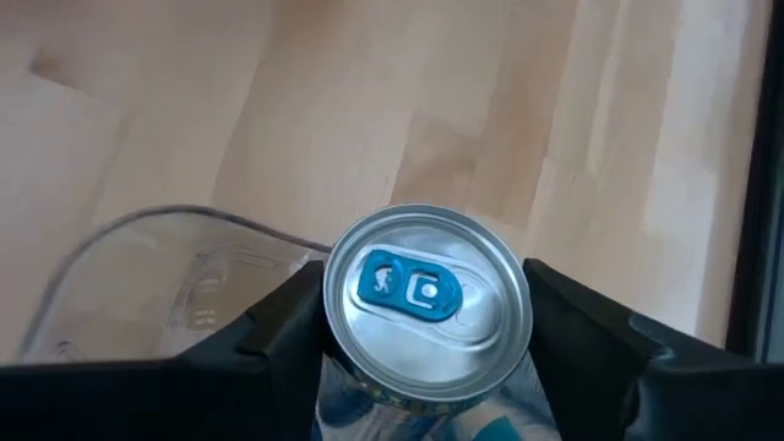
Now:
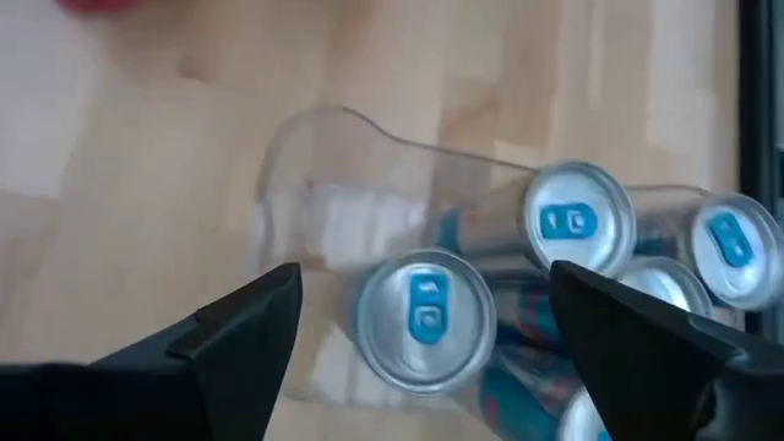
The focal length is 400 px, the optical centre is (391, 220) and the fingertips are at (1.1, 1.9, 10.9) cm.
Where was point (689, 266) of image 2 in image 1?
out of view
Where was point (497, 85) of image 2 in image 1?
[478, 137]
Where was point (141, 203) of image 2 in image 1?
out of view
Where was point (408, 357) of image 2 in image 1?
out of view
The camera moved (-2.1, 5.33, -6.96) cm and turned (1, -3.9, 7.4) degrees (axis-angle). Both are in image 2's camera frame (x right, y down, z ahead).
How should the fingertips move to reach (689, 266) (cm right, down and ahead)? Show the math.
In image 1: out of view, so can't triangulate
Depth by eye ≈ 17.6 cm
Right of the camera ≈ 13.3 cm
Down from the camera ≈ 2.1 cm
Offset = (right, down, depth) − fingertips = (13.3, 2.1, 17.6) − (1.1, 1.9, 10.9) = (12.2, 0.2, 6.7) cm
Between the fingers? no
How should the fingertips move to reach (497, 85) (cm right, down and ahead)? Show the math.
In image 1: (478, 137)
Lens distortion: small
Without the rotation = (478, 137) rotated by (-1, 3.9, -7.4) degrees = (495, 131)
Shift in y = 131 − 85 = 46 px
Pixels from centre = 131 − 220 = -89 px
Depth = (focal length × move down − pixels from centre × move ahead) ÷ shift = (400 × 5.33 − (-89) × (-6.96)) ÷ 46 = (2132 − 619.44) ÷ 46 = 1512.56 ÷ 46 = 32.9 cm
Right of the camera = (x − centre x) × depth ÷ focal length = (497 − 391) × 32.9 ÷ 400 = 8.7 cm
Down from the camera = (y − centre y) × depth ÷ focal length = (85 − 220) × 32.9 ÷ 400 = -11.1 cm
Offset = (right, down, depth) − fingertips = (8.7, -11.1, 32.9) − (1.1, 1.9, 10.9) = (7.6, -13.0, 22.0) cm
Between the fingers? no
